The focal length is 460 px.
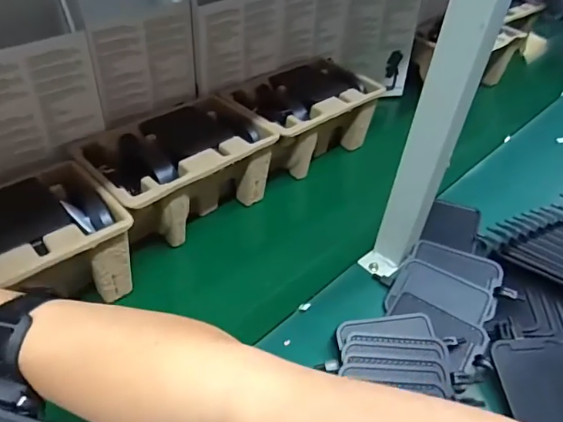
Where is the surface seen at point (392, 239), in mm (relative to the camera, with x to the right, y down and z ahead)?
(130, 33, 545)

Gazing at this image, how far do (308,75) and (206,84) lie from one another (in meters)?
0.17

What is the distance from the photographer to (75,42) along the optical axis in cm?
49.3

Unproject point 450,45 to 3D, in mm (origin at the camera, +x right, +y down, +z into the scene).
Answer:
(146, -144, 404)

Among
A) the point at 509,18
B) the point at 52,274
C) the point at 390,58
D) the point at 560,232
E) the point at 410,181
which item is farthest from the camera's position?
the point at 509,18

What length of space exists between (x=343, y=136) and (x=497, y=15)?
15.56 inches

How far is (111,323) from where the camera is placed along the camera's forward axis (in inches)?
10.30

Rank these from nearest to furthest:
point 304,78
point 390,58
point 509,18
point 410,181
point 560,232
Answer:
point 410,181 < point 560,232 < point 304,78 < point 390,58 < point 509,18

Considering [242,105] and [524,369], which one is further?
[242,105]

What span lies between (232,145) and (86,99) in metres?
0.18

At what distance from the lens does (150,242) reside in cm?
58.5

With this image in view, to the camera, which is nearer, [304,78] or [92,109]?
[92,109]

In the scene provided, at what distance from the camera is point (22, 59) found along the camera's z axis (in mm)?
458

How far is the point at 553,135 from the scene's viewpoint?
0.86 meters

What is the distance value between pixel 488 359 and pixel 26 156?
0.55m

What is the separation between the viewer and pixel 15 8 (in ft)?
1.78

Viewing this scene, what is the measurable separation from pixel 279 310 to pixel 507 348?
23.1cm

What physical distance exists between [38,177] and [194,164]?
0.559ft

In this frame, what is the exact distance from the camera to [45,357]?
0.26m

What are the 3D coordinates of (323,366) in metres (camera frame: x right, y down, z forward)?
(0.041, 0.154, 0.456)

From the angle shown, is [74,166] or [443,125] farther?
[74,166]

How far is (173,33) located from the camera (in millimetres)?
595

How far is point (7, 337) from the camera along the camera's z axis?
258 mm
